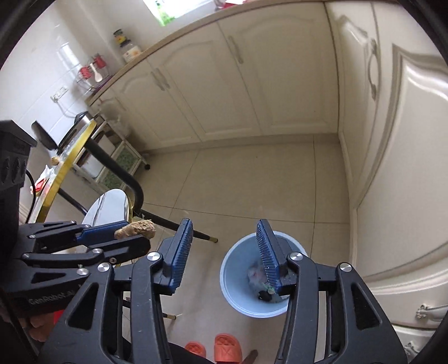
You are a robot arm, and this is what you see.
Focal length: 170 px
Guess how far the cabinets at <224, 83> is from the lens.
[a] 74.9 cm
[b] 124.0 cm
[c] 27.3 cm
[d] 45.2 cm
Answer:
[a] 74.9 cm
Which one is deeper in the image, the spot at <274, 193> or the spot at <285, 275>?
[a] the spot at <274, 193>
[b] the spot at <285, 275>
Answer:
[a] the spot at <274, 193>
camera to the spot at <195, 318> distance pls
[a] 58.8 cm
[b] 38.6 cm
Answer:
[a] 58.8 cm
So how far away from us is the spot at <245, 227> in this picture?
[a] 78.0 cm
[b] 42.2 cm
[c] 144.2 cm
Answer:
[a] 78.0 cm
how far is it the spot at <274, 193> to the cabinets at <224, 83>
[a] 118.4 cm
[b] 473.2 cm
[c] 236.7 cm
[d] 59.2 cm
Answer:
[d] 59.2 cm
